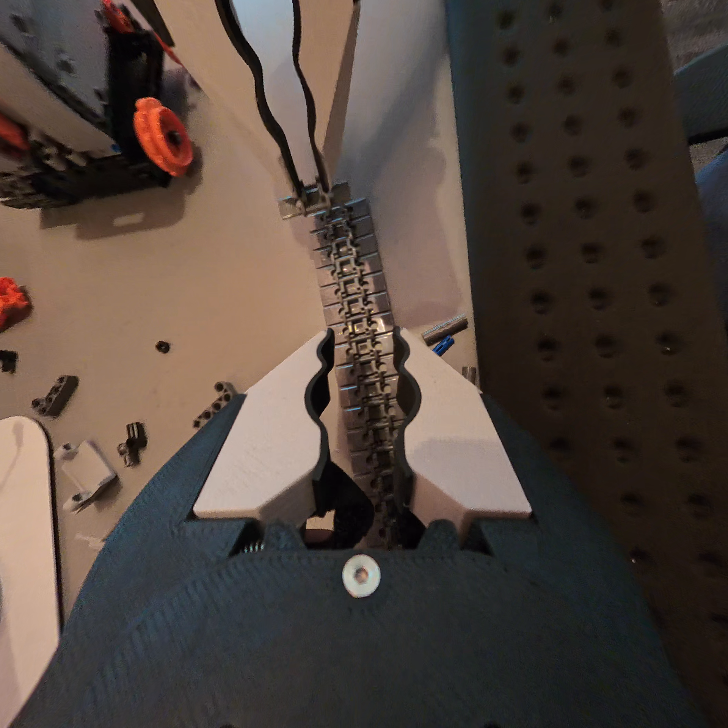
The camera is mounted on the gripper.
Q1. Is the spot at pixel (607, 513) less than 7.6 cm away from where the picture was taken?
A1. No.

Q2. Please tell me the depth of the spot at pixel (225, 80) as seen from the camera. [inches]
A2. Along the camera's viewing axis, the spot at pixel (225, 80) is 4.4 in out.

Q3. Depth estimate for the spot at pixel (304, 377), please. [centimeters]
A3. The range from the camera to the spot at pixel (304, 377) is 10.1 cm.

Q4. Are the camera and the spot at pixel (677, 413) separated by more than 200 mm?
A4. No.

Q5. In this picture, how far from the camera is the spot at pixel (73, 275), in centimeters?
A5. The depth of the spot at pixel (73, 275) is 22.5 cm.

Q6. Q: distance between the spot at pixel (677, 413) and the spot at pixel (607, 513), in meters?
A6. The straight-line distance between the spot at pixel (677, 413) and the spot at pixel (607, 513) is 0.050 m.

